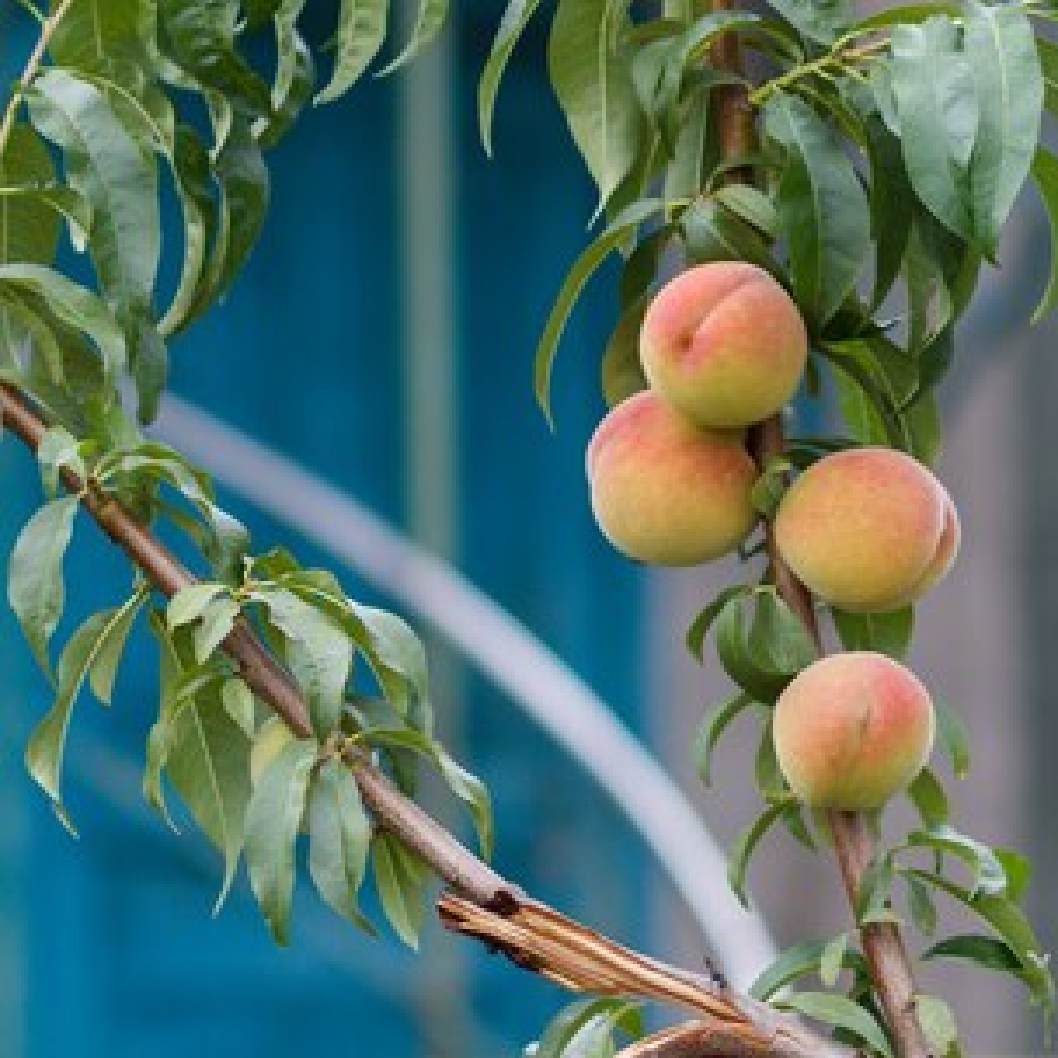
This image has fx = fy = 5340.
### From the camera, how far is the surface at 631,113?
1.90 meters

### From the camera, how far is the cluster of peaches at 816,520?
1.86 meters

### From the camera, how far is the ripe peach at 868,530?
1.86 meters

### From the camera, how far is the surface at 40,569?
1.85 meters

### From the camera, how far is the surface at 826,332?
1.91 meters

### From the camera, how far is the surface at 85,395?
1.92 meters

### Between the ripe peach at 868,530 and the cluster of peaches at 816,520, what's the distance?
0.02 meters

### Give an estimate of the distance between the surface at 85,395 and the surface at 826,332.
0.27 meters

